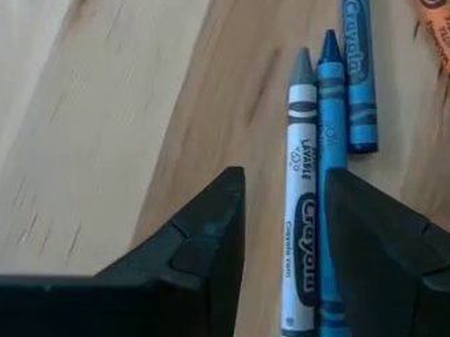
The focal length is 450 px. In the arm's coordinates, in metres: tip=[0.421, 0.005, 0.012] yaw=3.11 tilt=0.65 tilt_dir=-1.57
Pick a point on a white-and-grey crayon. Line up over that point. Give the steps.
White-and-grey crayon: at (299, 219)
Going straight down, the gripper lands at: (287, 196)
Error right in the picture ≈ 0.003 m
Error up in the picture ≈ -0.006 m
Picture right, in the arm's axes = (cos(yaw), sin(yaw)) = (cos(3.11), sin(3.11)) = (-1.000, 0.032)
Picture up, in the arm's axes = (-sin(yaw), cos(yaw)) = (-0.032, -1.000)
Move = error right * picture right + error up * picture up = 0.003 * (-1.000, 0.032) + (-0.006) * (-0.032, -1.000) = (-0.003, 0.006) m
Target = tip + move = (0.421, 0.005) + (-0.003, 0.006) = (0.418, 0.011) m
Length of the move = sqrt((-0.003)^2 + 0.006^2) = 0.007 m
Lined up before moving (within 0.02 m)? 0.007 < 0.02, so yes
